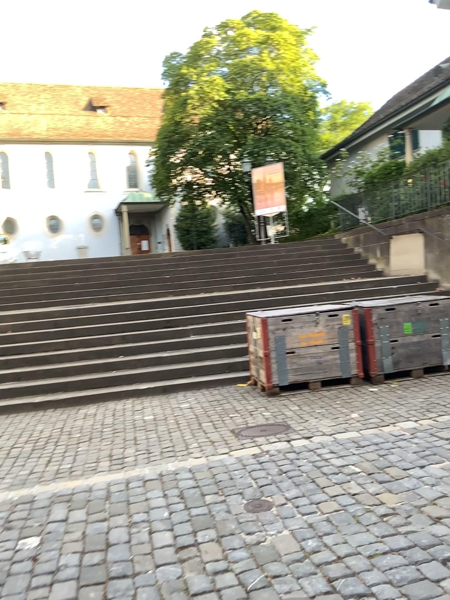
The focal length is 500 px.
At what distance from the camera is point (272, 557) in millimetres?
2506

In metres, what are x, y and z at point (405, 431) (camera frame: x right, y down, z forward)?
(1.53, 1.16, 4.21)

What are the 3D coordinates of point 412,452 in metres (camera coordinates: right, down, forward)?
(1.41, 1.19, 3.73)

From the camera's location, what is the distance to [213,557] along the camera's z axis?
8.41 feet

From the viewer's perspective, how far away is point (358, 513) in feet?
9.41

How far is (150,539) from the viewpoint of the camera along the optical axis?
2.81m

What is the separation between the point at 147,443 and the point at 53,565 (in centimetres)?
197

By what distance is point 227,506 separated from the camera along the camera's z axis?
10.3ft

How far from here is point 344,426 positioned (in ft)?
14.8

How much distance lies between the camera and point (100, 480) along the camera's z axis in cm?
381

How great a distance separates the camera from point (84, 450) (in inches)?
179

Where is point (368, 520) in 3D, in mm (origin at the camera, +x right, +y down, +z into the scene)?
(801, 1263, 2773)

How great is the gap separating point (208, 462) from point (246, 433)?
70 cm

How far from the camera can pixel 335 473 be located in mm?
3486
